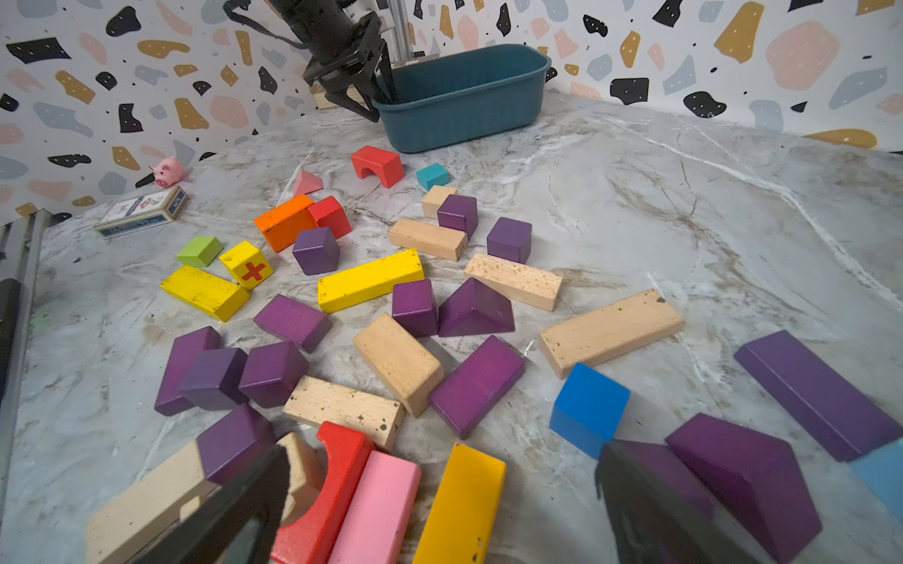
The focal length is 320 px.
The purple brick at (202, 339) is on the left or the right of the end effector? left
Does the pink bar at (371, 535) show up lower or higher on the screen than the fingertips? lower
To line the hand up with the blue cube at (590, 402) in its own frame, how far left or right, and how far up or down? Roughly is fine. right: 0.07 m, down: 0.04 m
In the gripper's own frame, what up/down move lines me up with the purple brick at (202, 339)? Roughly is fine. down: 0.06 m
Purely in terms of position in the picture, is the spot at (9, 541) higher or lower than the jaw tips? lower
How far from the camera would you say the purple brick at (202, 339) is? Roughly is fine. about 0.25 m
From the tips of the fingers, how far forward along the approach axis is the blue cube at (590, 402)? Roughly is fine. about 0.06 m
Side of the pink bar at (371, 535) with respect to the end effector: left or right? left
